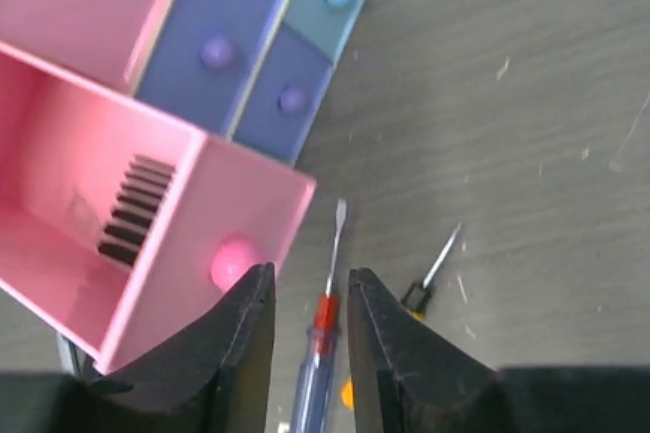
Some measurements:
- Which sideways move, left or right, lines the gripper up with the pink knob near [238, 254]?
= left
- Is the gripper's fingertip position past the pink knob after moving 4.2 cm forward?
= Yes
